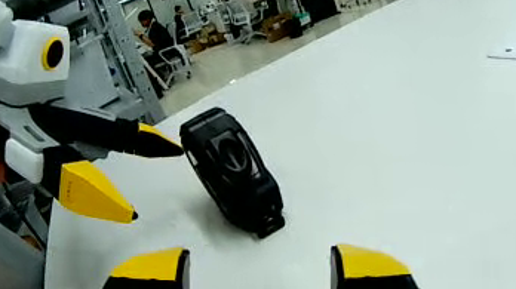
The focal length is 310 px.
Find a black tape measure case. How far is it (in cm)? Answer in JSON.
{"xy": [224, 157], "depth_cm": 22.0}
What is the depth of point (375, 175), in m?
0.237
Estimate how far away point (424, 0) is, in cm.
79.8
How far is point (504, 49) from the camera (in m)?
0.338
